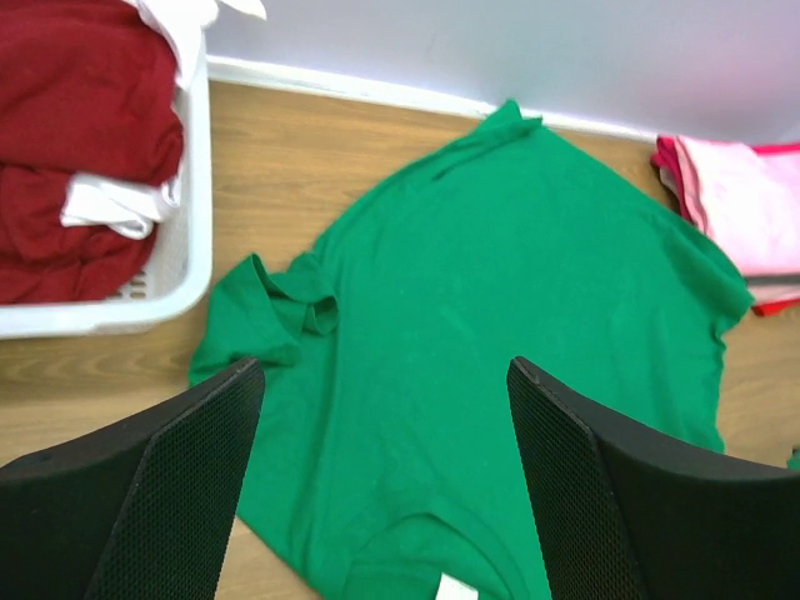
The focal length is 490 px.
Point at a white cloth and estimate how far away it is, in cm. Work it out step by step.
Pixel: (126, 206)
Endpoints: (119, 182), (120, 234)
Size in the image = √((120 − 119)² + (234 − 182)²) = 52 px
Actual size ≈ 3.8 cm
Distance = focal length × actual size ÷ size in the image = 490 × 3.8 ÷ 52 = 35.8 cm
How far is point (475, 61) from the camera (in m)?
0.596
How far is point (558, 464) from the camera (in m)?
0.104
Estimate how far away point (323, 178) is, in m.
0.501
